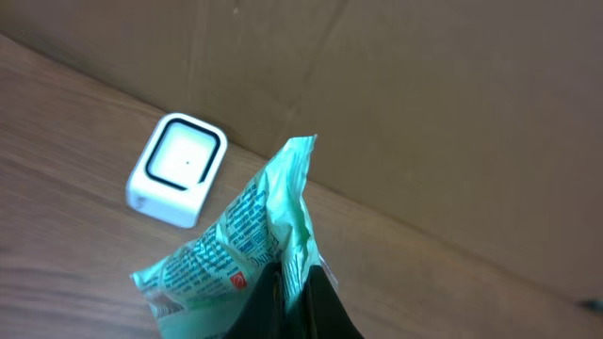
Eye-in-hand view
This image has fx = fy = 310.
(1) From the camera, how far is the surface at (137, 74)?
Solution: 446 mm.
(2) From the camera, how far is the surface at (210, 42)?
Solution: 368 mm.
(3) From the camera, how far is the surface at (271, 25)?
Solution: 328 mm.
